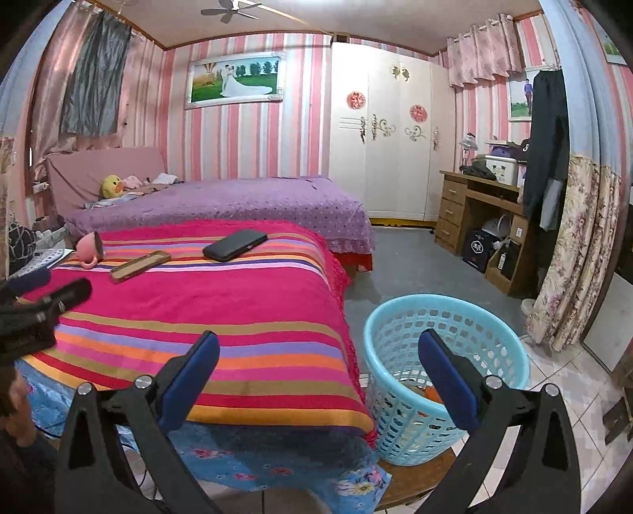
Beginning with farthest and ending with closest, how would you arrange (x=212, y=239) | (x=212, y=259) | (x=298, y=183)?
(x=298, y=183) → (x=212, y=239) → (x=212, y=259)

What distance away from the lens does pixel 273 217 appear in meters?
1.21

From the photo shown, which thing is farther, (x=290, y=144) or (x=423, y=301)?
(x=290, y=144)

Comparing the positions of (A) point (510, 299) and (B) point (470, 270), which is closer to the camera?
(A) point (510, 299)

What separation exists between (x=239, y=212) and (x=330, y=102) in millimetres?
1833

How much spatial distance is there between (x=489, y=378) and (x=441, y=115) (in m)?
3.17

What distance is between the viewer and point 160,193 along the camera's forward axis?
1.73 metres

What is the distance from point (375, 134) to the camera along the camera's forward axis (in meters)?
2.33

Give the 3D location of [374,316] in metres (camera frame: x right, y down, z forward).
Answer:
(0.080, 0.080, 0.330)

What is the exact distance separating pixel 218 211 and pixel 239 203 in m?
0.12

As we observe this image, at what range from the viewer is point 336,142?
233.6 cm

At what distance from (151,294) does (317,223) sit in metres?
0.96

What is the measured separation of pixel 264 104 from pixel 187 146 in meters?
1.15

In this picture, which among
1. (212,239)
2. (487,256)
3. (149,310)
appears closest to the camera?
(149,310)

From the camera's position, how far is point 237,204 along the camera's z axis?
120.4 cm

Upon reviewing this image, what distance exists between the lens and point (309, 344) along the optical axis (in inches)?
10.82

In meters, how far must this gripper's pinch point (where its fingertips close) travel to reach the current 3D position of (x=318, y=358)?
0.15

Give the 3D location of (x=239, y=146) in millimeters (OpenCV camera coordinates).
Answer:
(-994, -1449, 2782)

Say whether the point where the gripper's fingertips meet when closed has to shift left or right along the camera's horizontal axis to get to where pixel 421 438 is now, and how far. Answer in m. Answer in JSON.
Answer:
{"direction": "right", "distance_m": 0.129}

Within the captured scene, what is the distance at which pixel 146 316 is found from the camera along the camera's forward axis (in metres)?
0.29

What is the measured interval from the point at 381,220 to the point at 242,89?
2.43 meters

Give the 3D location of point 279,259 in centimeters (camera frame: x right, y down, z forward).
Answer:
(-7.4, -0.1, 48.2)

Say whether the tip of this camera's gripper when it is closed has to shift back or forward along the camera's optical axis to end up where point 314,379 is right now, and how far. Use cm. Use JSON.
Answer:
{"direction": "forward", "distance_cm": 10.2}

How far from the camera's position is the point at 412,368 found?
1.384ft

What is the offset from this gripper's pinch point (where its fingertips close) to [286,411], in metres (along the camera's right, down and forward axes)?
(-0.029, 0.104, 0.064)

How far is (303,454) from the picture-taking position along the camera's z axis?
0.19 metres
